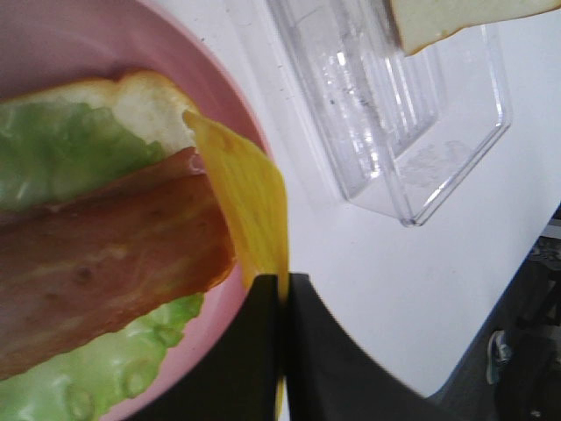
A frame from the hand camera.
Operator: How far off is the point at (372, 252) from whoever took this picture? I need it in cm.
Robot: 30.3
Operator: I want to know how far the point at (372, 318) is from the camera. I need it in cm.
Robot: 31.1
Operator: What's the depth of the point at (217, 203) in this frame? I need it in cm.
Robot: 16.8
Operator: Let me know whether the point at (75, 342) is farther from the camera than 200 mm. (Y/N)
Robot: N
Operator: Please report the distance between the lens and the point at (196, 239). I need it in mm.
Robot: 165
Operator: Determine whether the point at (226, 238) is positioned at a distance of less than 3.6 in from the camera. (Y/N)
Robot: N
